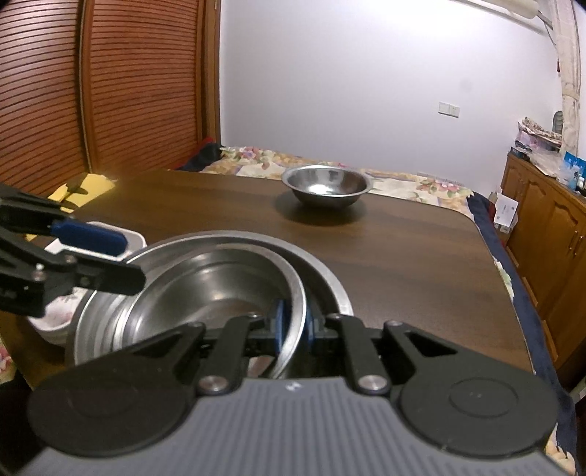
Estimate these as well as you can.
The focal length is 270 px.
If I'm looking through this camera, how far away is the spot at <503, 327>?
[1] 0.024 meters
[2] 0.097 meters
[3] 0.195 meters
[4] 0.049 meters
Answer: [3]
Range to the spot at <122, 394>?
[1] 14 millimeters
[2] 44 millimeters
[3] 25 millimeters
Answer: [2]
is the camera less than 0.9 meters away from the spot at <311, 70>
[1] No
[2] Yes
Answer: [1]
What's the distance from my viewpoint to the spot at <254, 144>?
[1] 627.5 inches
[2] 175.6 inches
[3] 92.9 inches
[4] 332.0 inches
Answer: [3]
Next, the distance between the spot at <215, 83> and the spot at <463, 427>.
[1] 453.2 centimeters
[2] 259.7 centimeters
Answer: [2]
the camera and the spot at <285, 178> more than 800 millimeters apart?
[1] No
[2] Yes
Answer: [1]
